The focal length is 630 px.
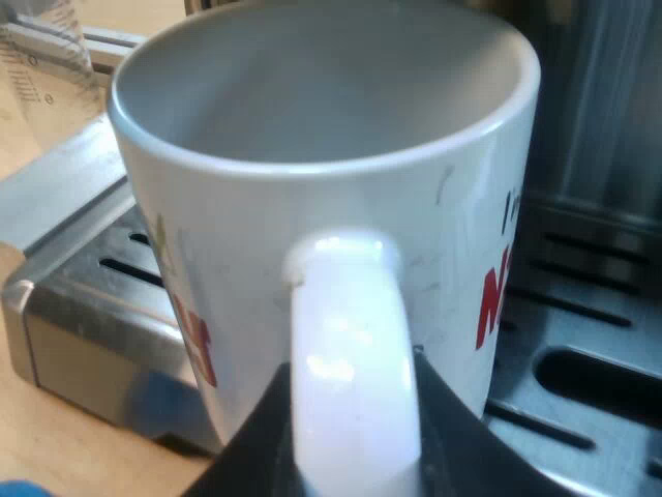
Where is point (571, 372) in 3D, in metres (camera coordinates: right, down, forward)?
(0.069, 0.033, 0.189)

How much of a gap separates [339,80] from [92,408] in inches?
6.01

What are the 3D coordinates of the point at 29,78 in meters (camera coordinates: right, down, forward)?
(-0.164, -0.096, 0.336)

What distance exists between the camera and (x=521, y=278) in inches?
8.40

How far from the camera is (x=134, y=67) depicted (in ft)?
0.428

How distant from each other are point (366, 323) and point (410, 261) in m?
0.026

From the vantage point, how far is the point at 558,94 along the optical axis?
21.2 centimetres

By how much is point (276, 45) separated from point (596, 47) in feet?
0.345

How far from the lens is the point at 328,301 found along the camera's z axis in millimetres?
89

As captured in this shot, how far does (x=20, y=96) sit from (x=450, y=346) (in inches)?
12.06

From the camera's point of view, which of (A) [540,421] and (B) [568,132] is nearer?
(A) [540,421]

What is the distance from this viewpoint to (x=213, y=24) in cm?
14.4

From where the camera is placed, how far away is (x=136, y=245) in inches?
9.40

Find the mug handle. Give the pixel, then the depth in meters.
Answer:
(352, 353), 0.083 meters

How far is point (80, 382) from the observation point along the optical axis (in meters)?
0.226

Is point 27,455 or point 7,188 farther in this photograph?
point 7,188

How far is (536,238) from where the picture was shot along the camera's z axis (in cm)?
22.7

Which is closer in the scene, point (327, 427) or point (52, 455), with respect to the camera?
point (327, 427)
